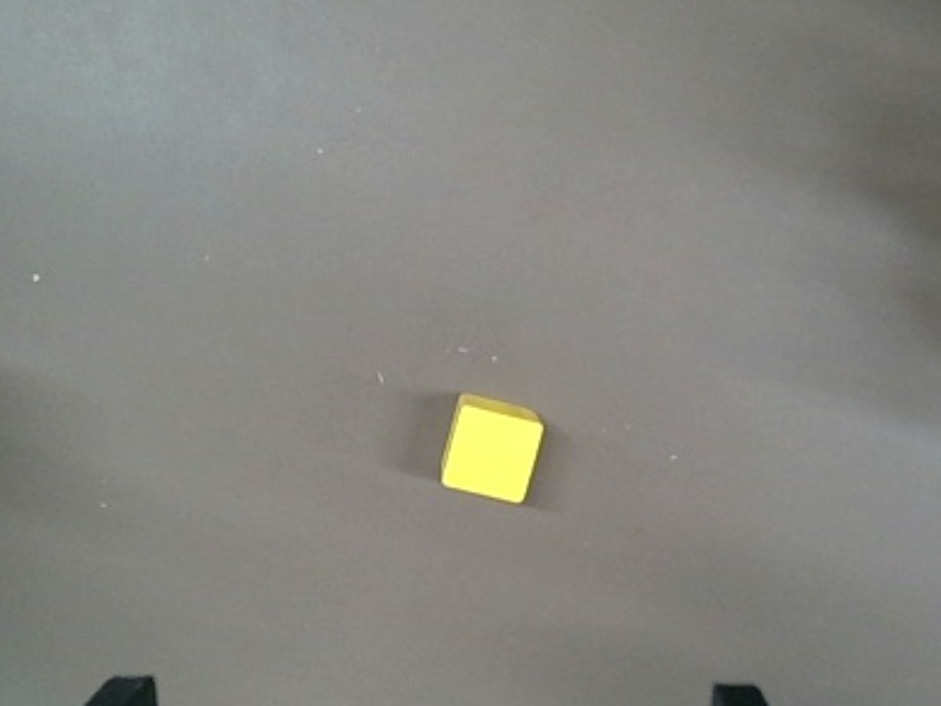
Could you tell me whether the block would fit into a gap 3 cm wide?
no

